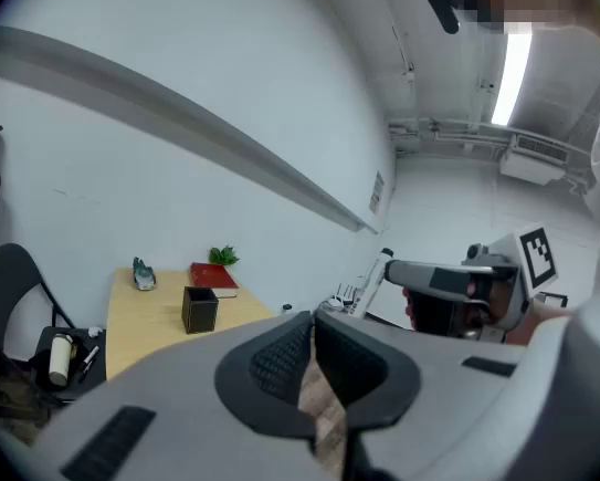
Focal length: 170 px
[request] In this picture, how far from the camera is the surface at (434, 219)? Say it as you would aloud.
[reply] eighty-five inches
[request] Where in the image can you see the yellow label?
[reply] not in this picture
